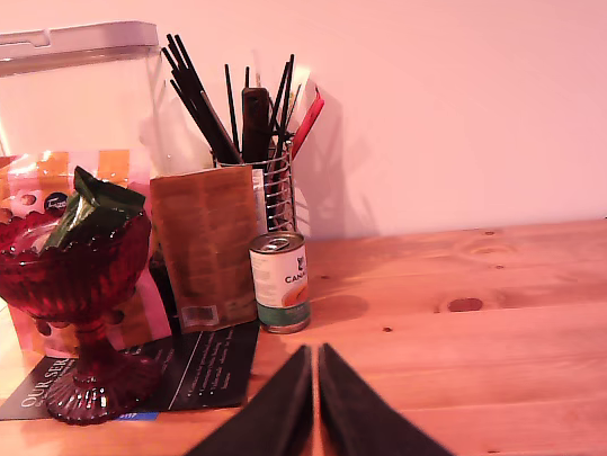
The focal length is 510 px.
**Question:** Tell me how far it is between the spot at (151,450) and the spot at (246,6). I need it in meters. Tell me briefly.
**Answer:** The 3D distance between the spot at (151,450) and the spot at (246,6) comes to 0.511 meters.

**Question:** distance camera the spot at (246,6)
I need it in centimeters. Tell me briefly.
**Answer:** From the viewpoint of this photo, the spot at (246,6) is 63.6 centimeters away.

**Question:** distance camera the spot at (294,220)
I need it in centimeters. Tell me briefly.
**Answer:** The spot at (294,220) appears at a camera distance of 70.4 centimeters.

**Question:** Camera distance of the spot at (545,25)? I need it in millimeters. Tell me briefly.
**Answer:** The distance from the camera to the spot at (545,25) is 625 millimeters.

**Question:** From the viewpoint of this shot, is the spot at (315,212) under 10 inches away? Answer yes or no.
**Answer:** No

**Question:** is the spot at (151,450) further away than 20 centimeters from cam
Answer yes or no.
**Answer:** Yes

